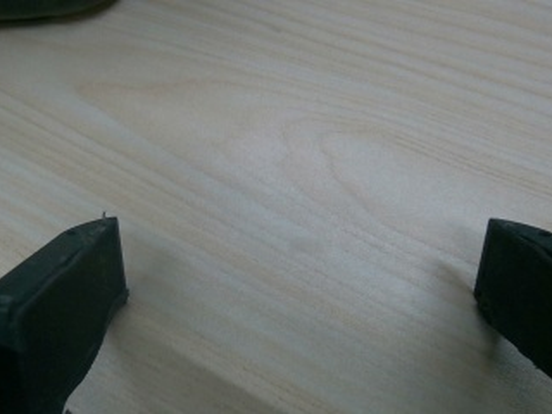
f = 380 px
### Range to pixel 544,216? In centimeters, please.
The depth is 11.0 centimeters.

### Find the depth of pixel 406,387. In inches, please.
Close to 3.5 inches.

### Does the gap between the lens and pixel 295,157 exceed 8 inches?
no

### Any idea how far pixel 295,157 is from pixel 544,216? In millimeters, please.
I'd say 74 millimeters.

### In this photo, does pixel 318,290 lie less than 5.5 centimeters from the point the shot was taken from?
no

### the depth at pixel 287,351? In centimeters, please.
Somewhere near 9.1 centimeters.

